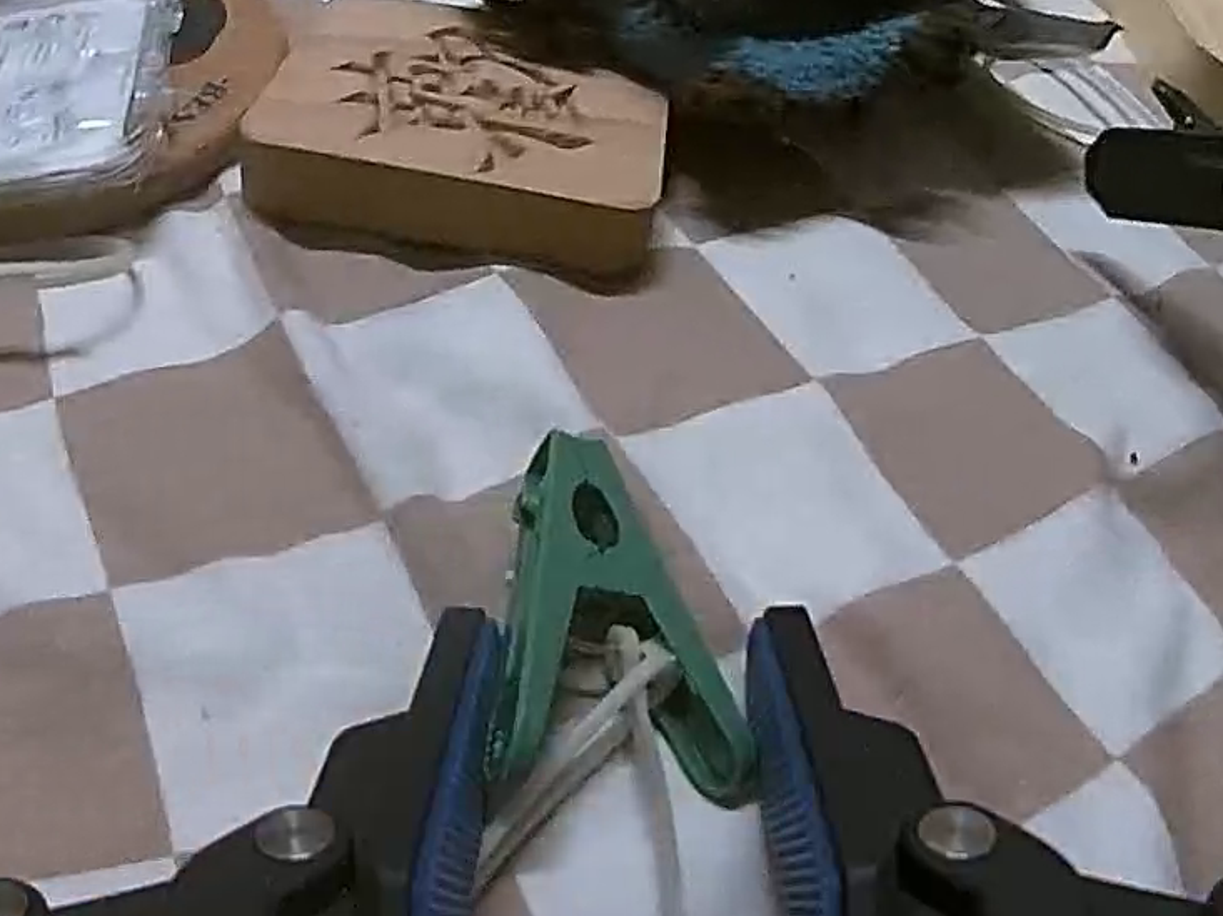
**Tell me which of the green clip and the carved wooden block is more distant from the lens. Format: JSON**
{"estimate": "carved wooden block"}

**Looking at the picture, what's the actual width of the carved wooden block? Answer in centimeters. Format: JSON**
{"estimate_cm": 7.5}

